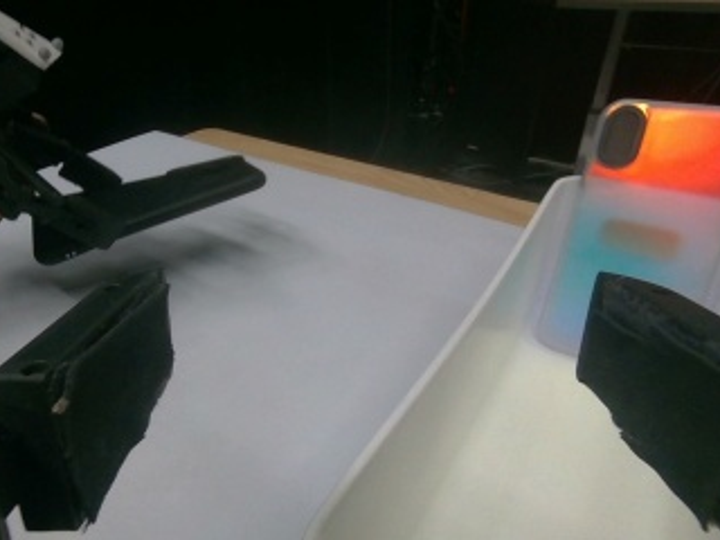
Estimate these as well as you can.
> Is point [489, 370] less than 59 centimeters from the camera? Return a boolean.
true
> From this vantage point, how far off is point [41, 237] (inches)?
12.0 inches
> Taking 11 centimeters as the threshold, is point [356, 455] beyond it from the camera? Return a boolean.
true
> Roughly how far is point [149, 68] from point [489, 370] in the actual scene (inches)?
54.6 inches
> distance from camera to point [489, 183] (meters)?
1.980 meters
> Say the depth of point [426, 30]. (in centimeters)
193.7 centimeters
